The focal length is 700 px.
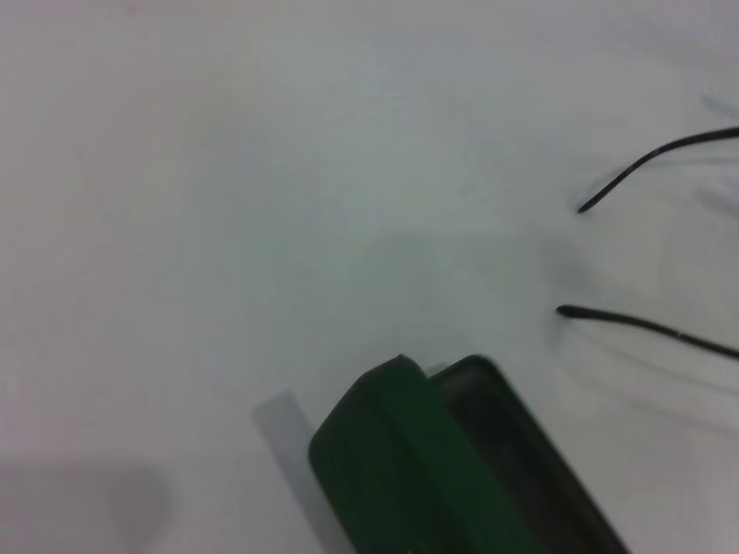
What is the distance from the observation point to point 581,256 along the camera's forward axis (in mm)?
322

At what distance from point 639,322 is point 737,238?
0.084m

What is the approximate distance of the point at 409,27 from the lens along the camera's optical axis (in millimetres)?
372

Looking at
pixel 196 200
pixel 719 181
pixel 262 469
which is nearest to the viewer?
pixel 262 469

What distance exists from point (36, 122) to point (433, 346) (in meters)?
0.190

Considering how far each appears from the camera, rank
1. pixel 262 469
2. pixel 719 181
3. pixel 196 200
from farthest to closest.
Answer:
pixel 719 181, pixel 196 200, pixel 262 469

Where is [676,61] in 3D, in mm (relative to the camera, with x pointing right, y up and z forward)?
(179, 125, 404)

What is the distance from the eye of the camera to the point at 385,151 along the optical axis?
32.8 centimetres

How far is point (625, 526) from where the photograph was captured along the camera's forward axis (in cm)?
26.4

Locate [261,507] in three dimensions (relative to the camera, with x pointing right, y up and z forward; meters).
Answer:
(-0.034, -0.078, 0.242)

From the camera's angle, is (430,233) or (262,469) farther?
(430,233)

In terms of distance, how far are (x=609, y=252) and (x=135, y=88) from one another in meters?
0.227

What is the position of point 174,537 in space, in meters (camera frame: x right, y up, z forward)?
(-0.061, -0.084, 0.232)

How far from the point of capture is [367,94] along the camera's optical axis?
0.343 meters

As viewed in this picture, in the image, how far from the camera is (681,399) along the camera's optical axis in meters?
0.296

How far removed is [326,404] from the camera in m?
0.264

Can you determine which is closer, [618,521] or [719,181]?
[618,521]

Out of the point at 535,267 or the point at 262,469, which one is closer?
the point at 262,469

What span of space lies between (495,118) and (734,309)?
0.143 metres

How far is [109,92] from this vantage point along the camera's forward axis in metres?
0.312

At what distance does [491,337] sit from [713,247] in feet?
0.432

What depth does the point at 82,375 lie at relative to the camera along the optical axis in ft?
0.824

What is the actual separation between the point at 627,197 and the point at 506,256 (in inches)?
3.10
